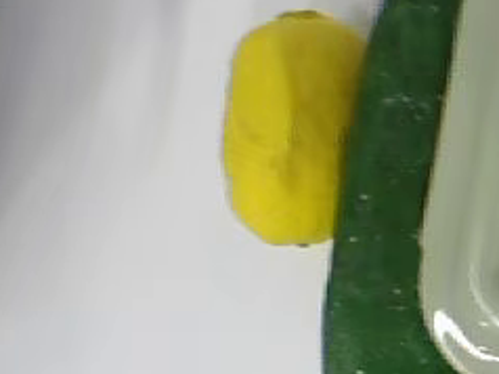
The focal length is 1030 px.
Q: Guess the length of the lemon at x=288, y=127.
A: about 2.7 inches
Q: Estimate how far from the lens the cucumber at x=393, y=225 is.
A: about 10.6 inches
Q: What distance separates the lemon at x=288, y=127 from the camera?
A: about 11.2 inches
